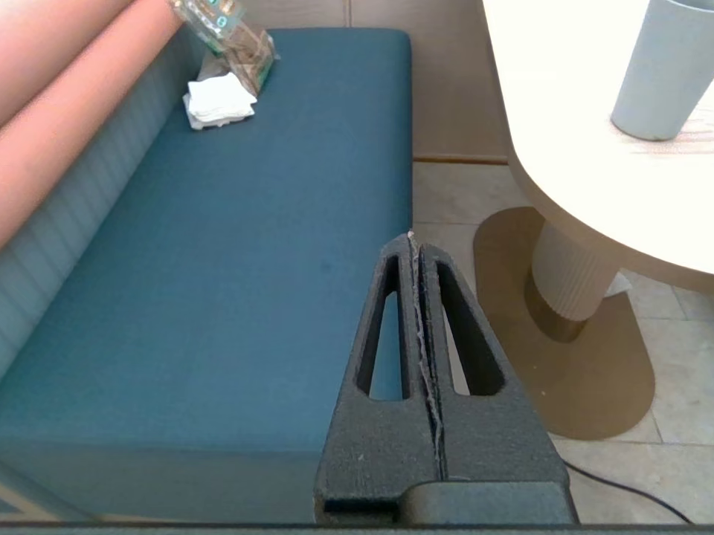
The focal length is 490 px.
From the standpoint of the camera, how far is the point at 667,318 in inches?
48.09

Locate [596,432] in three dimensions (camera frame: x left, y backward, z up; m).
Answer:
(-0.494, -0.983, -0.341)

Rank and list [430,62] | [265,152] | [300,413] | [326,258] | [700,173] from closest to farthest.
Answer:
[700,173], [300,413], [326,258], [265,152], [430,62]

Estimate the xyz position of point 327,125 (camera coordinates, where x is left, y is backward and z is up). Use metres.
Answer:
(0.058, -0.982, 0.286)

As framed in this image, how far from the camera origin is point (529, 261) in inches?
51.59

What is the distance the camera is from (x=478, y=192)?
62.29 inches

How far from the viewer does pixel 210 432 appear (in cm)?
54.8

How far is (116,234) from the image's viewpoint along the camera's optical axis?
30.55 inches

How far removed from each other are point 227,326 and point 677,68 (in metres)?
0.555

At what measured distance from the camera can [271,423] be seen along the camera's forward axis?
55.3 cm

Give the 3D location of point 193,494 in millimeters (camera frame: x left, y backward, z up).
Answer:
(218, -647, -303)

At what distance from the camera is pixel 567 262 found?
0.990m

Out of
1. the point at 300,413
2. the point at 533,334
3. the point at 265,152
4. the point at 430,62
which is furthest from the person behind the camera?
the point at 430,62

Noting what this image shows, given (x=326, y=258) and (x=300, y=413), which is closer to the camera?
(x=300, y=413)

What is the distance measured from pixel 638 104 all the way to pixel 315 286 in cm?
44.1

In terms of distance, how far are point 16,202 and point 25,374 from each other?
212 millimetres

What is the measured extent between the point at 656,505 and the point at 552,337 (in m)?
0.390

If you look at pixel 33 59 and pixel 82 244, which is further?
pixel 82 244

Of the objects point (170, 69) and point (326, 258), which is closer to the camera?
point (326, 258)

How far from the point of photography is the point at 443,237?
4.722ft

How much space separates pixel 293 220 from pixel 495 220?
0.822 metres

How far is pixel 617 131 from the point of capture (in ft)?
1.448

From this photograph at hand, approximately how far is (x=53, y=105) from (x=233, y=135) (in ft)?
1.211
